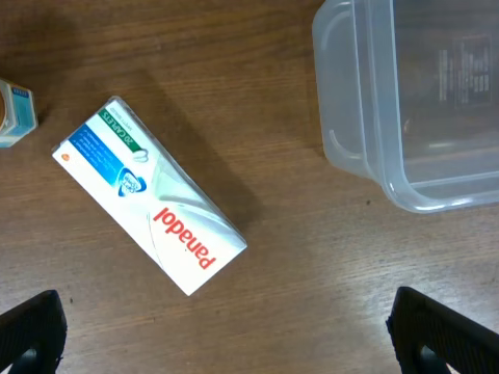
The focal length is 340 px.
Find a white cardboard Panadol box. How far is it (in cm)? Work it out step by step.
Location: (112, 156)
Edges: (84, 124), (216, 270)
Apparent span = √((216 - 84)² + (270 - 124)²) = 197 px
Real span ≈ 11.8 cm
Depth = focal length × real span / apparent span = 340 × 11.8 / 197 = 20.4 cm
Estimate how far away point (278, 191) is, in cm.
24.1
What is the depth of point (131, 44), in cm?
21.7
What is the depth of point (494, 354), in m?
0.060
